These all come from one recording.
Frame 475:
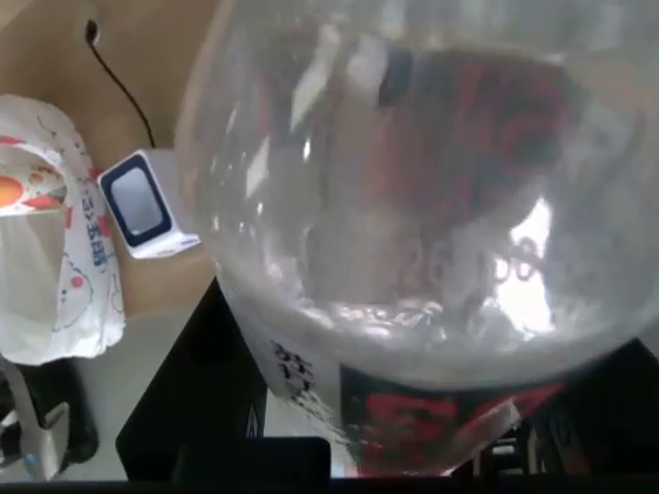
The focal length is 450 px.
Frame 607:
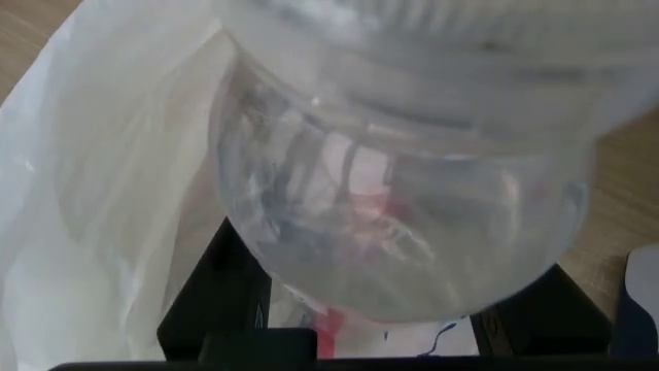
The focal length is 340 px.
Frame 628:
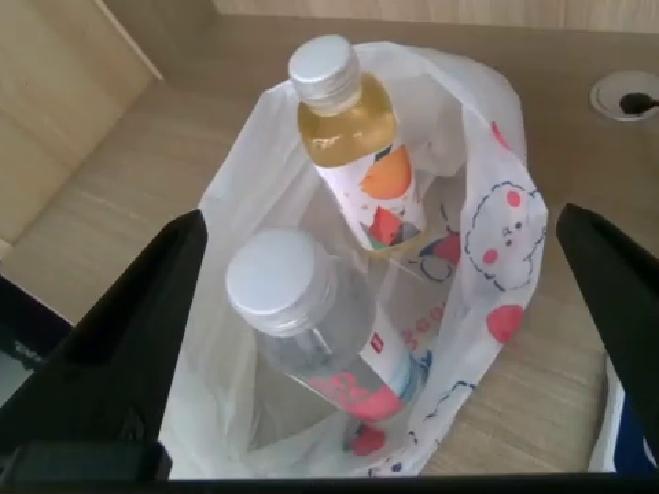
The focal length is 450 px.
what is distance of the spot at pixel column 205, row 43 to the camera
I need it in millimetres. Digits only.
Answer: 648
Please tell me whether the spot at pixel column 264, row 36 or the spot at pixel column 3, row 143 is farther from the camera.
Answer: spot at pixel column 264, row 36
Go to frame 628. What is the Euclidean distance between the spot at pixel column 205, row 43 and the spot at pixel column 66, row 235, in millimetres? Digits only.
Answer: 325
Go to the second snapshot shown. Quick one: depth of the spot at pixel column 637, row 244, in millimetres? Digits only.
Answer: 180
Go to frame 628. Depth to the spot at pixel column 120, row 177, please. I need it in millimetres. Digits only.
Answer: 582
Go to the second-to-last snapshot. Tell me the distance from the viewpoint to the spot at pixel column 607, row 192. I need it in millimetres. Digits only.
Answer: 196
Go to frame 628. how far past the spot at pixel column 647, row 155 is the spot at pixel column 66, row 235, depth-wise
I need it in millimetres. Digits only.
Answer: 198
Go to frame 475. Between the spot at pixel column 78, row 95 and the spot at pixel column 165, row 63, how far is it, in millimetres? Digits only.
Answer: 190
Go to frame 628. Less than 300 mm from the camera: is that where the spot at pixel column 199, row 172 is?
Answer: no
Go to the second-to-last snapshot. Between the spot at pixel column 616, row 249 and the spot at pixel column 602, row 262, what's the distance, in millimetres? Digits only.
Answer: 11
